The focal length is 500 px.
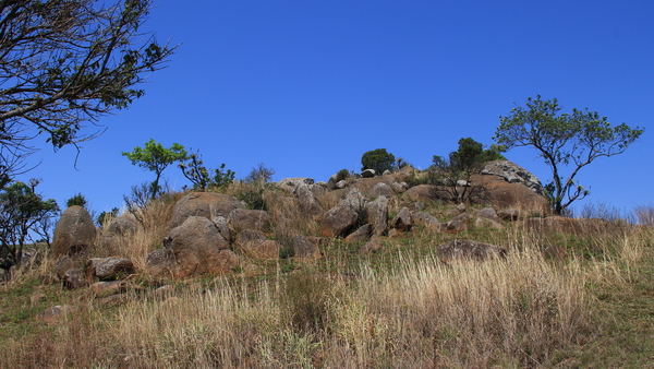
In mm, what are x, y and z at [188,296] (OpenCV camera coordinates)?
(-2172, 1746, 7789)

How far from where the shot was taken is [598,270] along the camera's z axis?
314 inches

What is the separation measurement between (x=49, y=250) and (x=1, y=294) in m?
2.94

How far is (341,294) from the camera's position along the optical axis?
7.07 m

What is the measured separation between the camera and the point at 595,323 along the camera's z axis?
6.38 m

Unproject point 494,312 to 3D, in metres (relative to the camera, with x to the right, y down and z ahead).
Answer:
(2.14, 1.64, 6.38)

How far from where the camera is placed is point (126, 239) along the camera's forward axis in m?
13.3

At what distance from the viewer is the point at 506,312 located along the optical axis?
6.35 metres

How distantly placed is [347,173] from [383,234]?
1451 cm

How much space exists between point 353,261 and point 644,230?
6.58 m

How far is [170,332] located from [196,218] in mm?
5441

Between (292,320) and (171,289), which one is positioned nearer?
(292,320)

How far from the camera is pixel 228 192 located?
18.5 metres

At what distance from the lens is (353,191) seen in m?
16.5

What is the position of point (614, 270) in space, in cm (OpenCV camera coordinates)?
(450, 134, 781)

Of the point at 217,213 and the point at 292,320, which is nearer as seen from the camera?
the point at 292,320

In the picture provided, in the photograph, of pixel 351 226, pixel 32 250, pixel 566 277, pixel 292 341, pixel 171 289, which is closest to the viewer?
pixel 292 341

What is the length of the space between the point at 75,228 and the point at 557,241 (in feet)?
41.3

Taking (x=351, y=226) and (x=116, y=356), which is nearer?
(x=116, y=356)

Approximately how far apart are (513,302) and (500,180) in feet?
53.1

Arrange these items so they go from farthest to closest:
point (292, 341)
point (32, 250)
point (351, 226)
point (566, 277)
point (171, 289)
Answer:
point (32, 250), point (351, 226), point (171, 289), point (566, 277), point (292, 341)

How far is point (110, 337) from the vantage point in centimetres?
679

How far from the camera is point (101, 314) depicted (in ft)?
25.5
